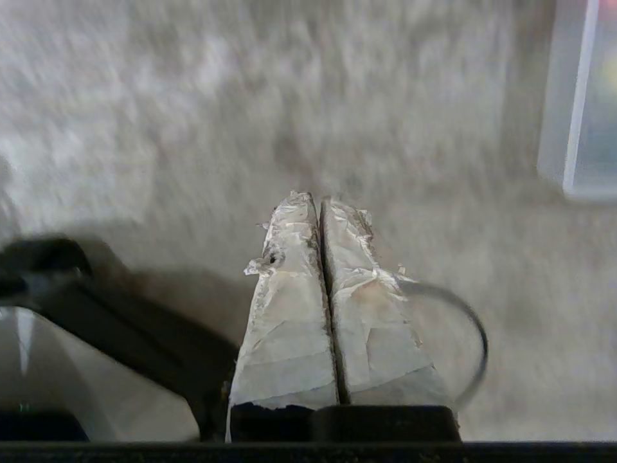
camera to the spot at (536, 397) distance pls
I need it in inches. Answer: About 24.5 in.
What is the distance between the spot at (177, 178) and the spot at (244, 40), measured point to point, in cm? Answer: Approximately 18.9 cm.
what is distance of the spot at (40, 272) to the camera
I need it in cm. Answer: Close to 48.2 cm.
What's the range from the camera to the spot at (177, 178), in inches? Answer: The camera is 20.9 in from the spot at (177, 178).
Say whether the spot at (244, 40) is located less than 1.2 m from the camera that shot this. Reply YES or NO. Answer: YES.
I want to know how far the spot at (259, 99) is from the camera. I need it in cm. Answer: The depth is 50.8 cm.
